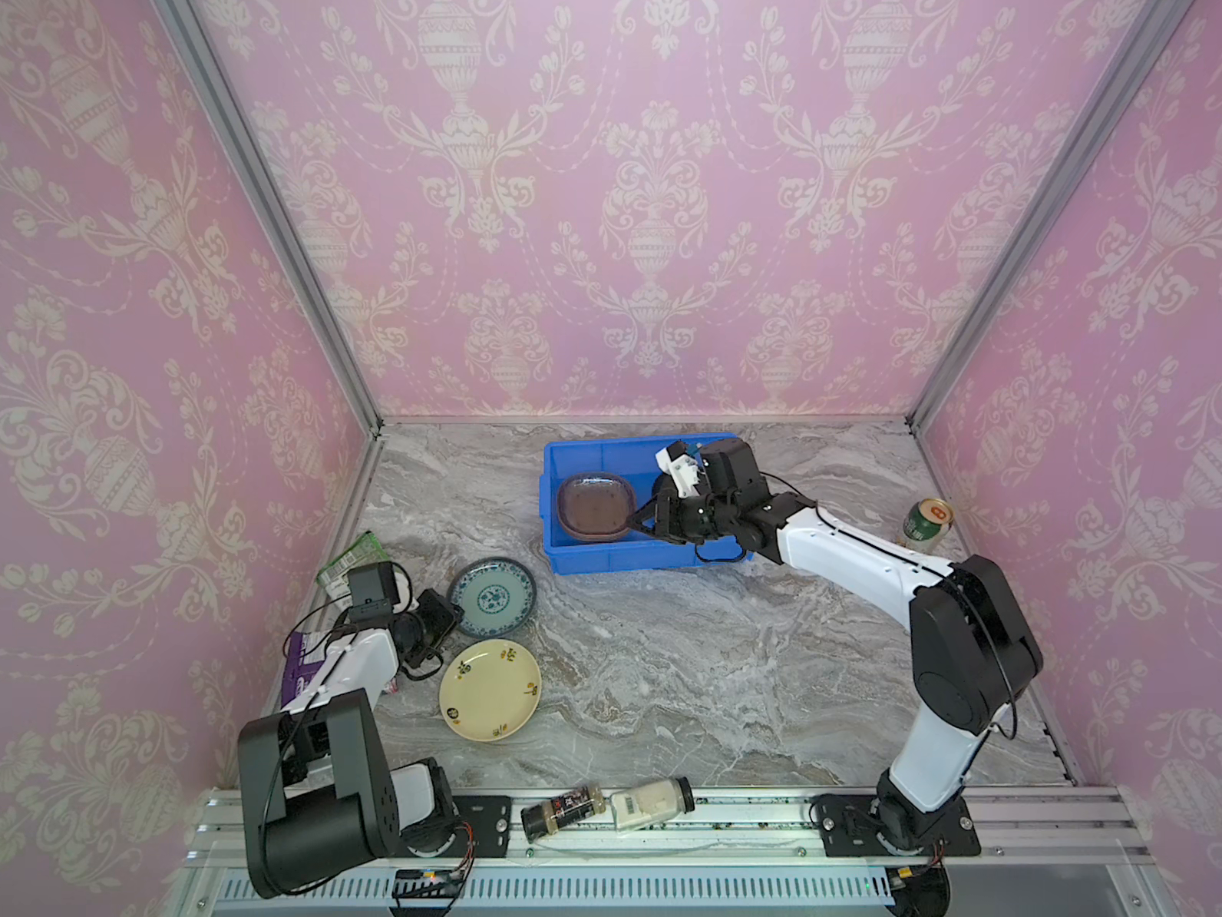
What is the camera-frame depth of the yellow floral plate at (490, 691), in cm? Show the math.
Edge pixels: (439, 691), (541, 691)
True size: about 15.4 cm
Size in pixels = 541 - 439 = 102 px
Focal length: about 570 px
Depth = focal length * true size / size in pixels = 570 * 15.4 / 102 = 86.1 cm
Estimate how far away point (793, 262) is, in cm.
98.0
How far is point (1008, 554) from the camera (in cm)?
99.9
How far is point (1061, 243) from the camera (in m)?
0.889
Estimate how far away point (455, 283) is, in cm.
102.0
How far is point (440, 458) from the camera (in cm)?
117.5
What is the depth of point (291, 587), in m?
0.985
